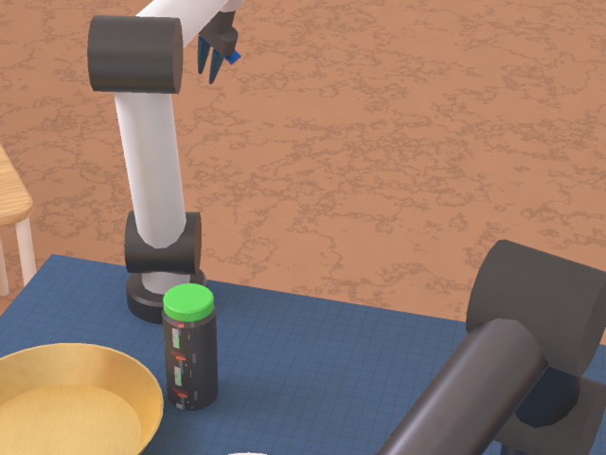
The spot at (17, 373) from the jar at (190, 346), distance? (Unit: centimeters) A rough figure will do. Spell it out.
=> Twenty-three centimetres
Find the depth of the jar at (190, 346). (Unit: centimeters) A rough figure will do. Spell it out.
=> One hundred nineteen centimetres
I'd like to know the distance between the spot at (464, 291) and the spot at (201, 300). (Unit: centimeters) A rough figure will do. Spell it out.
=> One hundred sixty-one centimetres
how far away is the spot at (395, 409) from the camera in this shot
(Unit: centimeters) A rough figure will do. Spell it out.
=> One hundred twenty-six centimetres
Who's farther from the camera here, the spot at (464, 291) or the spot at (143, 383)?
=> The spot at (464, 291)
Find the real distance, not the image one, between the spot at (143, 383) and the spot at (395, 409). (Unit: centimeters) A rough figure will do. Spell it out.
=> Thirty centimetres
Need depth of the spot at (201, 300) from the camera. (Unit: centimeters) A rough figure will do. Spell it out.
=> One hundred nineteen centimetres
